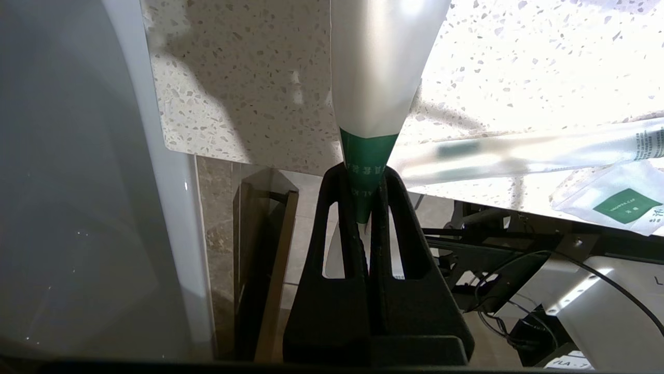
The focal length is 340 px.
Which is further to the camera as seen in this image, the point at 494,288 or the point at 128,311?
the point at 128,311

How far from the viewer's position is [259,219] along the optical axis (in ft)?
3.532

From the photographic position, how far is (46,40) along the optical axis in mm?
750

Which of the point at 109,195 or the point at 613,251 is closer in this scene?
the point at 613,251

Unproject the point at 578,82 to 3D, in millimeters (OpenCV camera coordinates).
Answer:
(146, -67, 203)

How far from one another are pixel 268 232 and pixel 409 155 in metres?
1.046

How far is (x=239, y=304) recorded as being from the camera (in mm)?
951

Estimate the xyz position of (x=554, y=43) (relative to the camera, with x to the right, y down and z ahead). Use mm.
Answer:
(122, -84, 189)

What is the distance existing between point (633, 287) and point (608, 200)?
0.855ft

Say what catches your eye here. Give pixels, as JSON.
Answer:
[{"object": "long clear-wrapped stick", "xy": [378, 68]}]

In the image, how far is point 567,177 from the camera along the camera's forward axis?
0.247 m

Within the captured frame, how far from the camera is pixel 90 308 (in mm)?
1074

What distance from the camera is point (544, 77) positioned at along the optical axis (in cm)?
20.2

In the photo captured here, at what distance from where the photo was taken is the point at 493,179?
0.256 m

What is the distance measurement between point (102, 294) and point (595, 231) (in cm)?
132.4

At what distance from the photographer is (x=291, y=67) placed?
0.204 meters

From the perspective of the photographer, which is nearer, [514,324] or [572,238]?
[572,238]

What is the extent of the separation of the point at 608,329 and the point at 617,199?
29.0 cm
